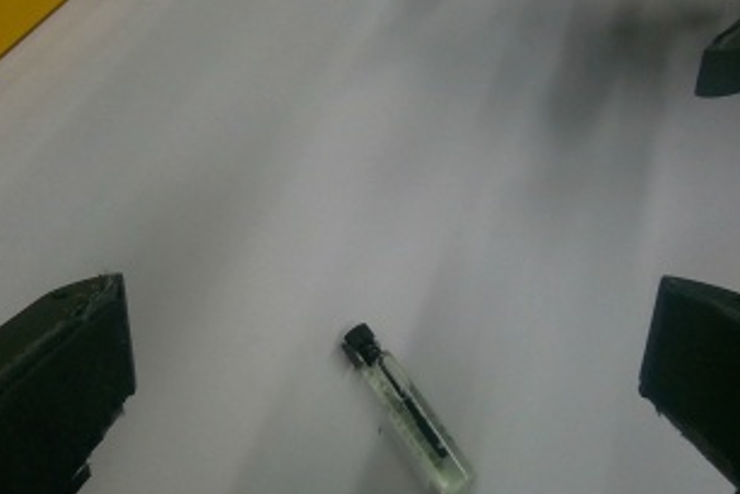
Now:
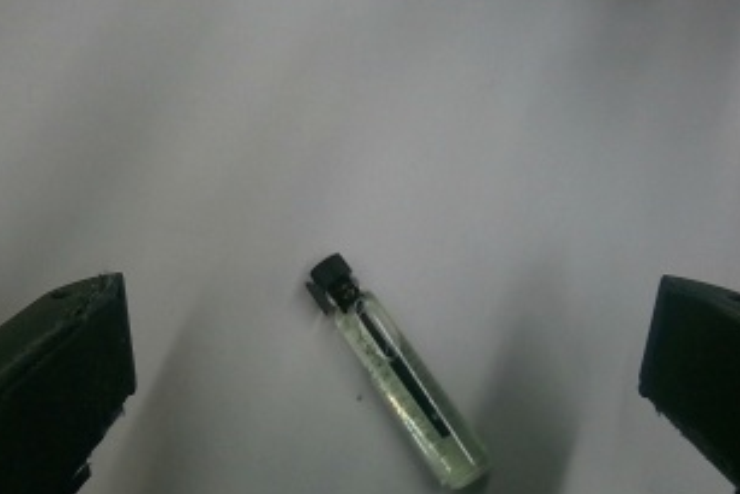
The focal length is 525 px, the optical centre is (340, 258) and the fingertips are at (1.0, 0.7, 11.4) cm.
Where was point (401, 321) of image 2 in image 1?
[410, 371]
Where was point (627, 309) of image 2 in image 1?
[590, 362]
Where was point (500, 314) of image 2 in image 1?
[485, 368]
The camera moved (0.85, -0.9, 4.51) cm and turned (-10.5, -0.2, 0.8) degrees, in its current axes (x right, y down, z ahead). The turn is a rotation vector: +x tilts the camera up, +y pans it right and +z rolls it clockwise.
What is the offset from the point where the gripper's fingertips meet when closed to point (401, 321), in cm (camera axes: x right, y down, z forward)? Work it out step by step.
Match in image 1: (410, 371)
Lens distortion: small
Without the rotation = (410, 371) rotated by (10.5, 0.2, -0.8) degrees = (411, 272)
Shift in y = 272 - 321 = -49 px
Pixels from centre = 272 - 258 = 14 px
Depth = (focal length * move down - pixels from centre * move ahead) / shift = (525 * (-0.9) - 14 * 4.51) / (-49) = (-472.5 - 63.14) / (-49) = -535.64 / (-49) = 10.9 cm
Right of the camera = (x - centre x) * depth / focal length = (401 - 340) * 10.9 / 525 = 1.3 cm
Down from the camera = (y - centre y) * depth / focal length = (321 - 258) * 10.9 / 525 = 1.3 cm
From the fingertips = (right, down, depth) - fingertips = (1.3, 1.3, 10.9) - (1.0, 0.7, 11.4) = (0.3, 0.6, -0.5) cm
Between the fingers? yes
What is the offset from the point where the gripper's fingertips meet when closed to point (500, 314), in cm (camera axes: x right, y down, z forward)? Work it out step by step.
Match in image 1: (485, 368)
Lens distortion: small
Without the rotation = (485, 368) rotated by (10.5, 0.2, -0.8) degrees = (485, 268)
Shift in y = 268 - 314 = -46 px
Pixels from centre = 268 - 258 = 10 px
Depth = (focal length * move down - pixels from centre * move ahead) / shift = (525 * (-0.9) - 10 * 4.51) / (-46) = (-472.5 - 45.1) / (-46) = -517.6 / (-46) = 11.3 cm
Right of the camera = (x - centre x) * depth / focal length = (500 - 340) * 11.3 / 525 = 3.4 cm
Down from the camera = (y - centre y) * depth / focal length = (314 - 258) * 11.3 / 525 = 1.2 cm
From the fingertips = (right, down, depth) - fingertips = (3.4, 1.2, 11.3) - (1.0, 0.7, 11.4) = (2.4, 0.5, -0.1) cm
Between the fingers? maybe
